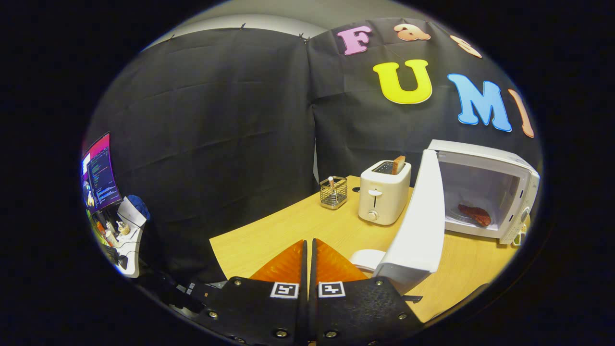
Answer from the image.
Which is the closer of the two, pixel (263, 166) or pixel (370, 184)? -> Pixel (370, 184)
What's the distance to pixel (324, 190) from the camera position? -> 56.5 centimetres
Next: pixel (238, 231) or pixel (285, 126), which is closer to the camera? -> Pixel (238, 231)
